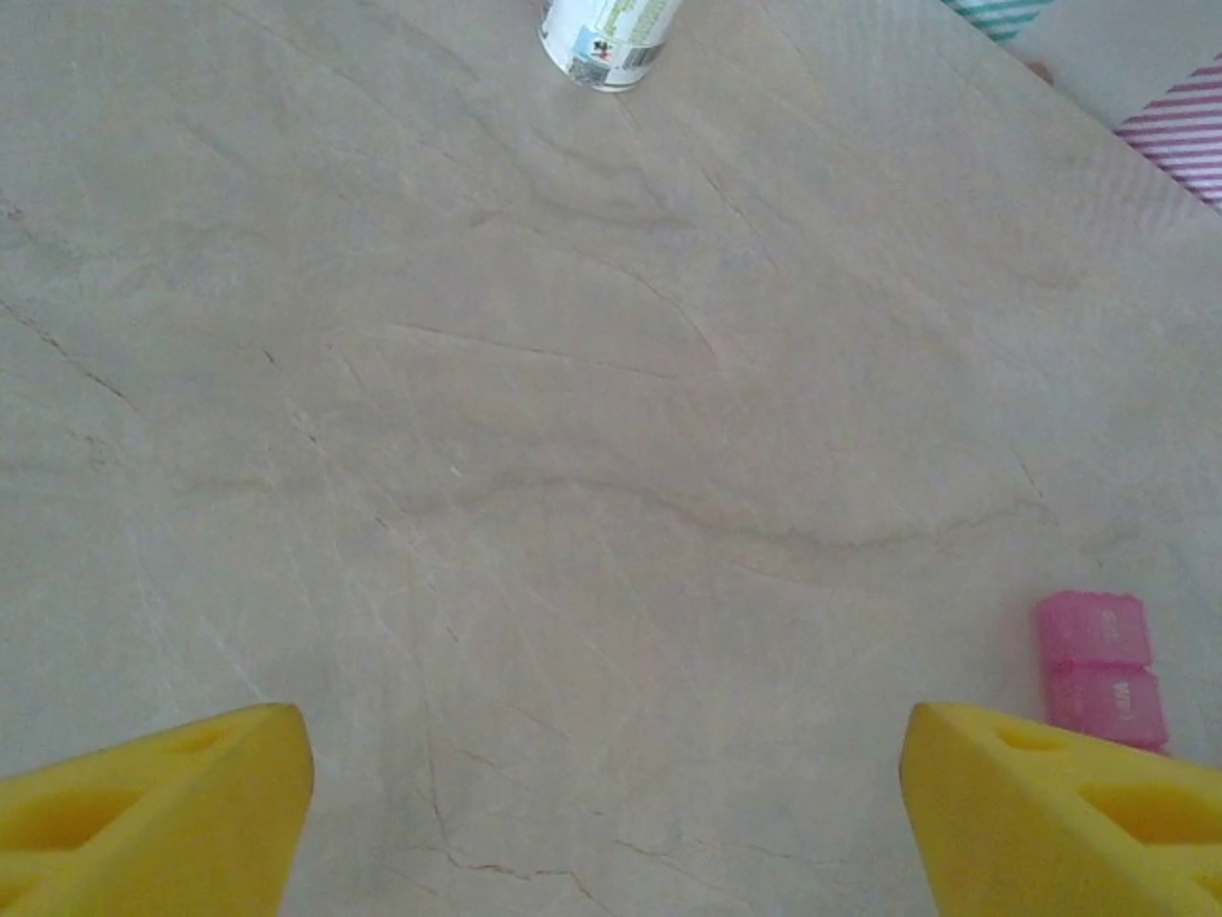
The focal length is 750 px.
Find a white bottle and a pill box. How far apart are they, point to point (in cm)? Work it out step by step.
White bottle: pixel (608, 35), depth ≈ 27.4 cm
Pill box: pixel (1098, 679), depth ≈ 28.5 cm
Difference across the image ≈ 30.6 cm
Depth difference = 28.5 - 27.4 = 1.1 cm
Total distance = √(difference across the image² + depth difference²) = √(30.6² + 1.1²) = 30.6 cm
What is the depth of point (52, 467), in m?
0.195
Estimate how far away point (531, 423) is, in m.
0.250
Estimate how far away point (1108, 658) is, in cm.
28.9
